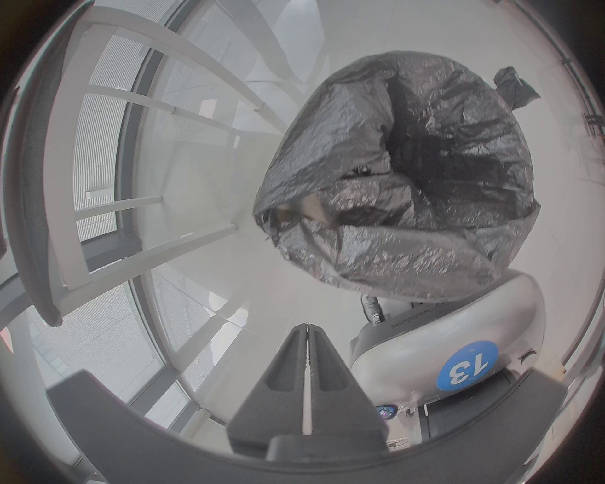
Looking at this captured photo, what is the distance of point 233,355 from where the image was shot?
0.655 meters

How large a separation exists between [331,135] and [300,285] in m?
0.395

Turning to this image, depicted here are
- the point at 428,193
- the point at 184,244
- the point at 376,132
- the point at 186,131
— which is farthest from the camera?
the point at 186,131

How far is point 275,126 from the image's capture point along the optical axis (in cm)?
33.1

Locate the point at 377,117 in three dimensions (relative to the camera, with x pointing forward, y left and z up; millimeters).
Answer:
(80, -47, 77)

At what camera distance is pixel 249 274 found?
1.545 ft

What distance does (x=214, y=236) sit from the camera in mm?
360

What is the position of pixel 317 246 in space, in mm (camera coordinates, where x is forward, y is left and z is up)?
(101, -10, -3)

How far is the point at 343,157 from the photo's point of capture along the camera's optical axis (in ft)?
0.294

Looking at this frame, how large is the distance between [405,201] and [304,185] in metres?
0.071

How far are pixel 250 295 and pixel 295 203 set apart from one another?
0.470m

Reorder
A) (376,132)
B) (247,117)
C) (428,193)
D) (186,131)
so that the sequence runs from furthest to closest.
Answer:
(186,131) → (247,117) → (428,193) → (376,132)

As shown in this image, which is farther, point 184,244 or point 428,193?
point 184,244

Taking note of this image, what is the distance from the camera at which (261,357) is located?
1.964 ft

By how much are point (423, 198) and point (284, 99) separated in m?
0.369

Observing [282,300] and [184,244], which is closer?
[184,244]

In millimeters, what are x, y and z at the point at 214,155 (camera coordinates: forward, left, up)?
(387, 243, 243)

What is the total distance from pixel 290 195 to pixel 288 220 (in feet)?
0.054

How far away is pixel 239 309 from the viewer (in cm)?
53.2

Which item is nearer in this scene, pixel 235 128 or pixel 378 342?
pixel 378 342

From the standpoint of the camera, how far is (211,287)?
538 millimetres

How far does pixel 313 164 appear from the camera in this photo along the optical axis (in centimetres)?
9.1

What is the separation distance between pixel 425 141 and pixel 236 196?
16.29 inches
